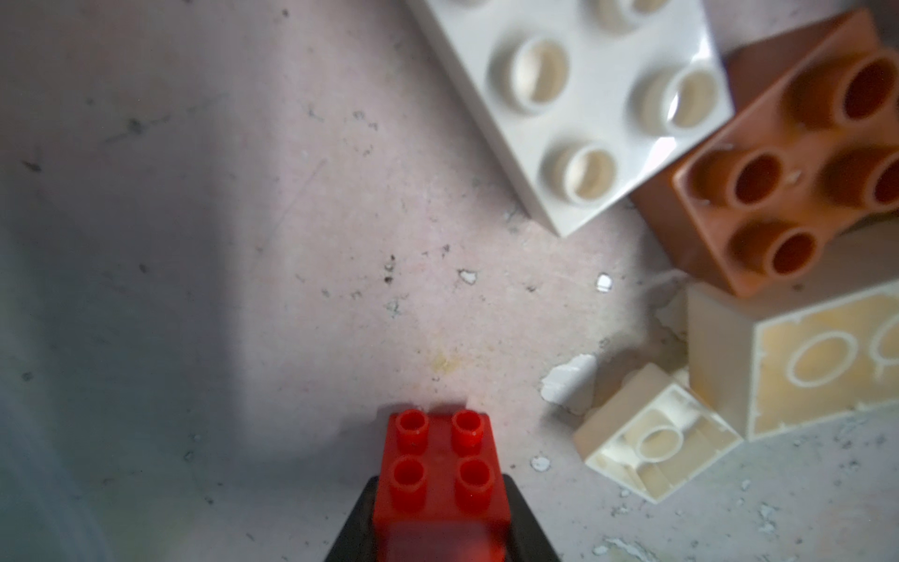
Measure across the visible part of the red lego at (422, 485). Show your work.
True span ≈ 3.1 cm
Edge pixels: (378, 485), (504, 485)
Apparent span = 504 - 378 = 126 px
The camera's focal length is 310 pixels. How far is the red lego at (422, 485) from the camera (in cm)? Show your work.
Depth = focal length * true span / apparent span = 310 * 3.1 / 126 = 7.6 cm
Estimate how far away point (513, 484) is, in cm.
8.6
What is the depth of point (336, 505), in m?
0.115
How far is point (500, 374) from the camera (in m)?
0.092
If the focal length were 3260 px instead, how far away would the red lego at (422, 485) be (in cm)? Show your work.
Depth = focal length * true span / apparent span = 3260 * 3.1 / 126 = 80.2 cm
